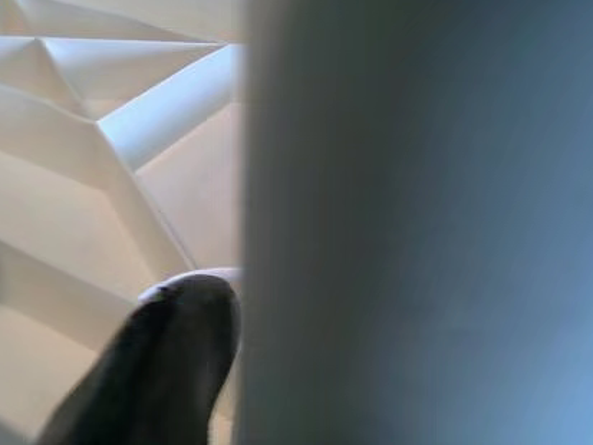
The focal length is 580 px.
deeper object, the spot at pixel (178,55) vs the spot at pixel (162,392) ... The spot at pixel (178,55).
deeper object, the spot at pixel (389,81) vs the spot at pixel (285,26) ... The spot at pixel (285,26).
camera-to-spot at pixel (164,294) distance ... 0.082 meters.
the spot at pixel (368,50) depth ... 0.067 meters.
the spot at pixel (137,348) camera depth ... 0.070 meters.
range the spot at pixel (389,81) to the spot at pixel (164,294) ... 0.043 meters.
